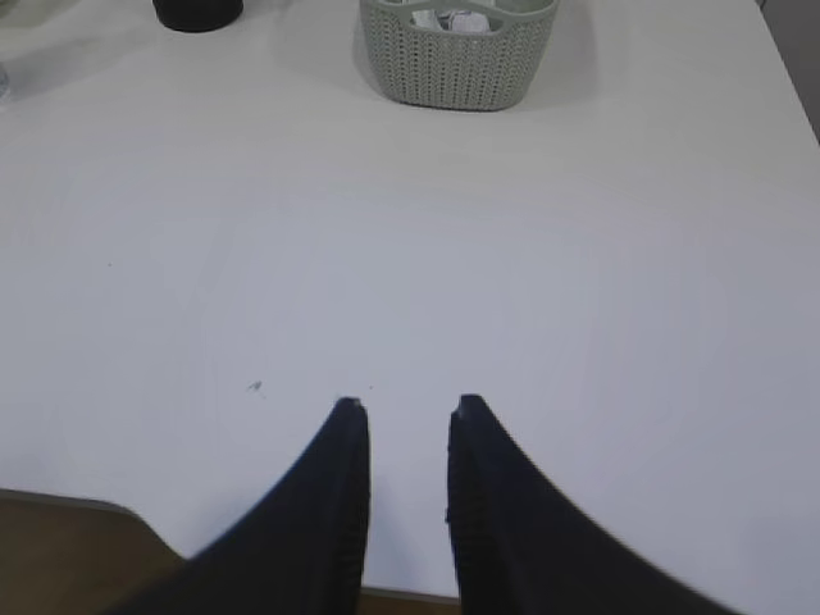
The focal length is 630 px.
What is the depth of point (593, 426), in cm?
34.9
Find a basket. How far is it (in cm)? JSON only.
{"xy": [463, 71], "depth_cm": 47.4}
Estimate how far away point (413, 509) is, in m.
0.32
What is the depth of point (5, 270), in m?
0.41
